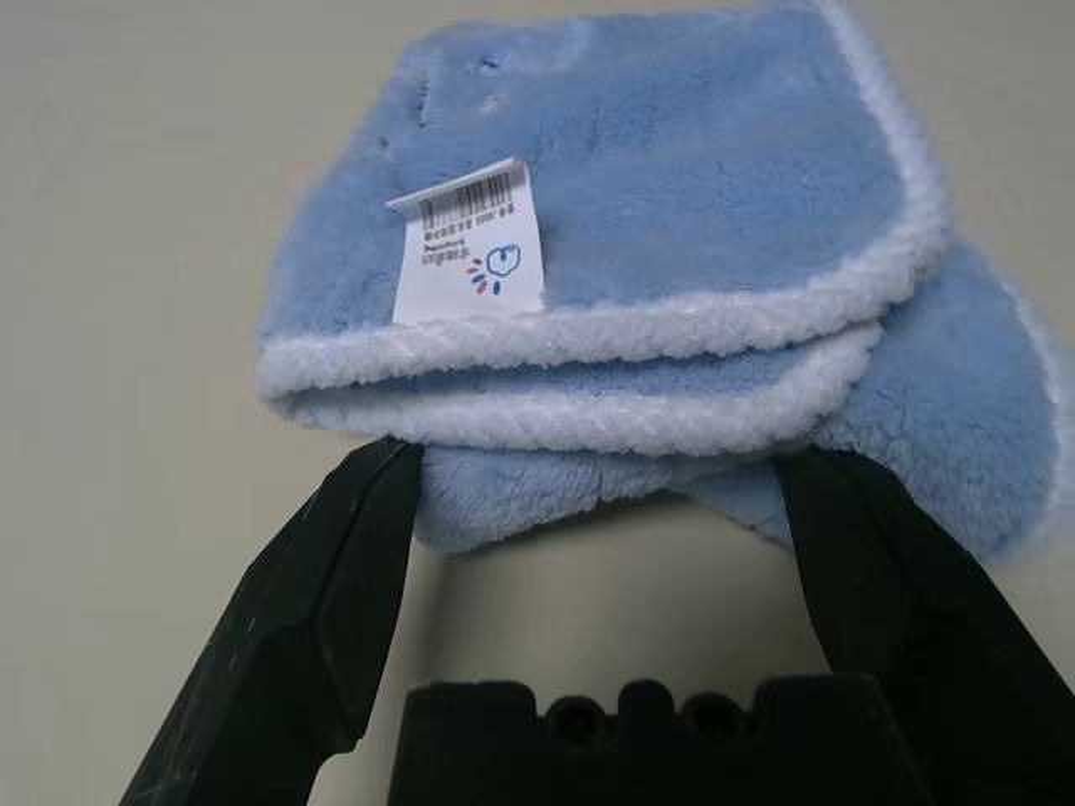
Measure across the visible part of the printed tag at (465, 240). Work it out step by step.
Actual size ~ 2.5 cm
Edges: (406, 247), (538, 233)
Size in the image = sqrt((538 - 406)**2 + (247 - 233)**2) = 133 px
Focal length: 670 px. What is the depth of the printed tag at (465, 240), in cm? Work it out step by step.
Depth = focal length * actual size / size in the image = 670 * 2.5 / 133 = 12.6 cm
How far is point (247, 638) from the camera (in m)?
0.073
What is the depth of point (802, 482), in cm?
11.1
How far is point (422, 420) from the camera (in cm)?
11.6
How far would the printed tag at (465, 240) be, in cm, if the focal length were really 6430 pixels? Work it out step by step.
Depth = focal length * actual size / size in the image = 6430 * 2.5 / 133 = 120.9 cm
